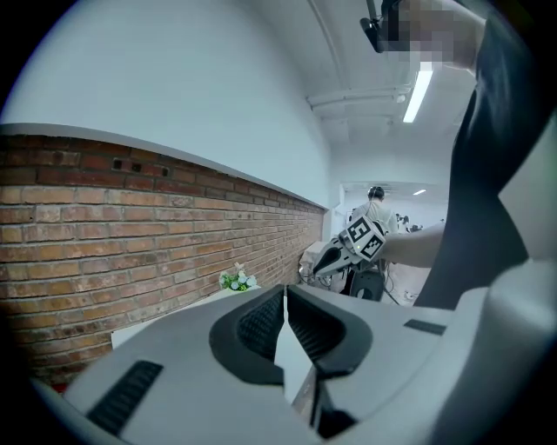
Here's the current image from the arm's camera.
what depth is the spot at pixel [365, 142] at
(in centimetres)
257 centimetres

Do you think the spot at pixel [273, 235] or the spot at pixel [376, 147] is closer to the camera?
the spot at pixel [273, 235]

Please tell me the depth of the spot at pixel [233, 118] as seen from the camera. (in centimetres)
53 centimetres

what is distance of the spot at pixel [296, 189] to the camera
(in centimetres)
122 centimetres

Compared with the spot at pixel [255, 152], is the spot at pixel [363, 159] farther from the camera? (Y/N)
Y

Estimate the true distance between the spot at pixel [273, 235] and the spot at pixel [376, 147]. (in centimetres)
326 centimetres

